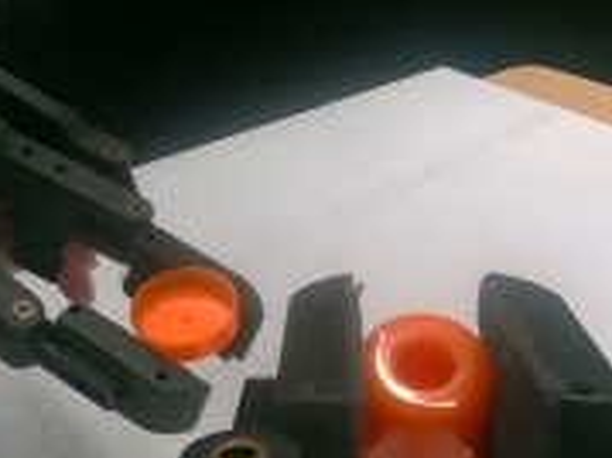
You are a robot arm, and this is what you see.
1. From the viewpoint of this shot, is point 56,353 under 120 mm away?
no
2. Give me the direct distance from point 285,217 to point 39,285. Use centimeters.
14.2
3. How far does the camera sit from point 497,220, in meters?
0.407
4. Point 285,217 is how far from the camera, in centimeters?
44.4
